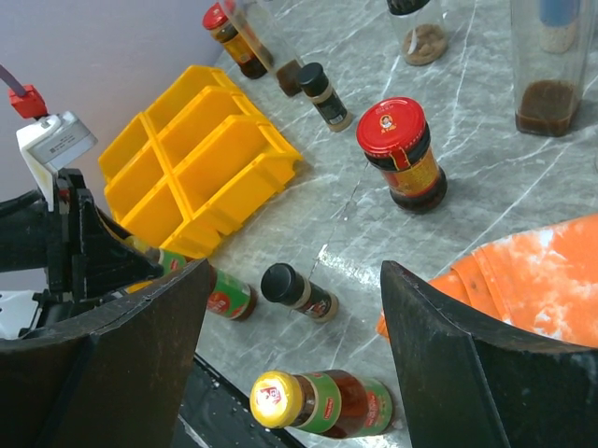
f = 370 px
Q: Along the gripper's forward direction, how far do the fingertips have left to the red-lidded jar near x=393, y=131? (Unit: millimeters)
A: about 201 millimeters
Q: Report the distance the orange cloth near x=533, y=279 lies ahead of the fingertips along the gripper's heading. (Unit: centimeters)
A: about 8.7 centimeters
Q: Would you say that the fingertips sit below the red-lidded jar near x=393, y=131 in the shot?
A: yes
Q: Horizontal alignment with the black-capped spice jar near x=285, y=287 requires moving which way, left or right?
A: left
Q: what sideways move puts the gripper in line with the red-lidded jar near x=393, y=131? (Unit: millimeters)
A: right by 85 millimeters
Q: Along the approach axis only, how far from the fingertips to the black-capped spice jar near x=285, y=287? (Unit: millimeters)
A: about 100 millimeters
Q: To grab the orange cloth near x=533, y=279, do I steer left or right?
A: right
